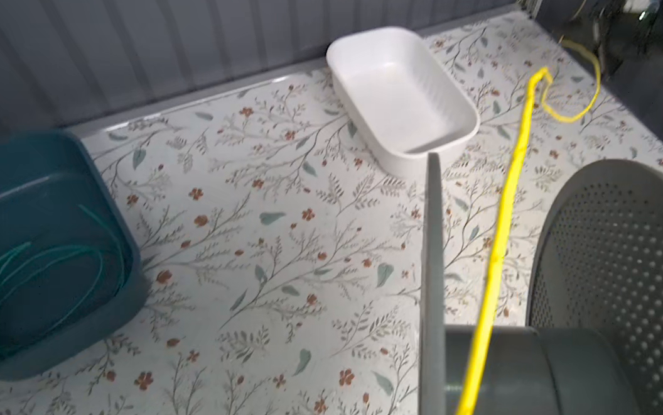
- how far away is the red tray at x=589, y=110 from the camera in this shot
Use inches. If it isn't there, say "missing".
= missing
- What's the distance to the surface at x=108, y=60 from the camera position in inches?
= 25.2
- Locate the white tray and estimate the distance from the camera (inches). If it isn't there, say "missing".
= x=350, y=50, 26.7in
